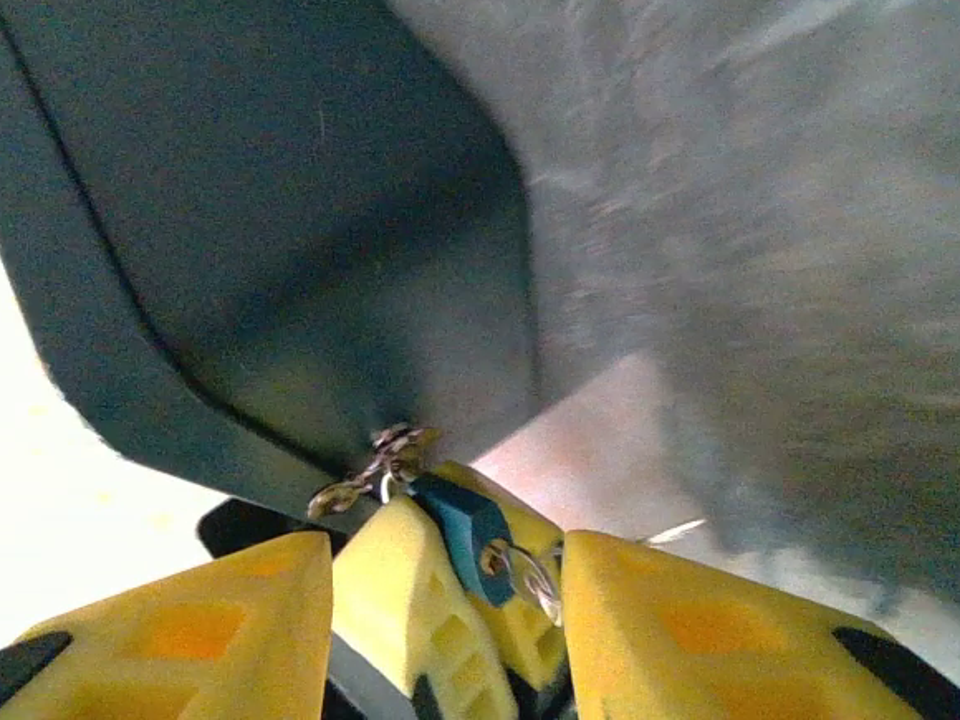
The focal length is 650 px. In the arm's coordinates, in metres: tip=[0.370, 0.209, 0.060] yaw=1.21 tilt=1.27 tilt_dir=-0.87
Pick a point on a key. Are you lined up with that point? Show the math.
Key: pixel (376, 465)
Where the gripper would land, going straight down: (689, 402)
Offset right in the image ~ -0.015 m
Offset up in the image ~ -0.065 m
Image right, in the arm's axes = (cos(yaw), sin(yaw)) = (cos(1.21), sin(1.21)) = (0.353, 0.936)
Image up, in the arm's axes = (-sin(yaw), cos(yaw)) = (-0.936, 0.353)
Move = offset right * image right + offset up * image up = -0.015 * (0.353, 0.936) + (-0.065) * (-0.936, 0.353) = (0.056, -0.037) m
Goal = tip + move = (0.370, 0.209) + (0.056, -0.037) = (0.426, 0.172) m
Length of the move = sqrt(0.056**2 + (-0.037)**2) = 0.067 m
Lined up (within 0.02 m)? 0.067 >= 0.02, so no
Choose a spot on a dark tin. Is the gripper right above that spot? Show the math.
Dark tin: pixel (275, 207)
Where the gripper would land, going straight down: (689, 402)
Offset right in the image ~ -0.055 m
Offset up in the image ~ 0.008 m
Image right, in the arm's axes = (cos(yaw), sin(yaw)) = (cos(1.21), sin(1.21)) = (0.353, 0.936)
Image up, in the arm's axes = (-sin(yaw), cos(yaw)) = (-0.936, 0.353)
Move = offset right * image right + offset up * image up = -0.055 * (0.353, 0.936) + 0.008 * (-0.936, 0.353) = (-0.027, -0.049) m
Goal = tip + move = (0.370, 0.209) + (-0.027, -0.049) = (0.343, 0.160) m
Length of the move = sqrt((-0.027)**2 + (-0.049)**2) = 0.056 m
Lined up (within 0.02 m)? 0.056 >= 0.02, so no
